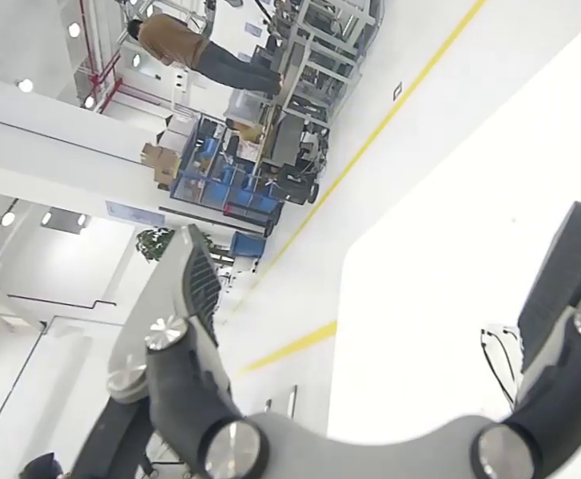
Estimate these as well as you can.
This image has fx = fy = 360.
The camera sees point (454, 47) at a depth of one hundred eighty-six centimetres.
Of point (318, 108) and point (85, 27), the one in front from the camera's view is point (318, 108).
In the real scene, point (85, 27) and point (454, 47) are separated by six hundred thirty-eight centimetres, point to point.
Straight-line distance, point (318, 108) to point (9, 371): five hundred ninety-four centimetres.
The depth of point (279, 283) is four hundred sixty-nine centimetres.
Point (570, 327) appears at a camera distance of seven centimetres.
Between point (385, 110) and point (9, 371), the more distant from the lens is point (9, 371).
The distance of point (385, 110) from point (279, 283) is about two hundred sixty-seven centimetres.
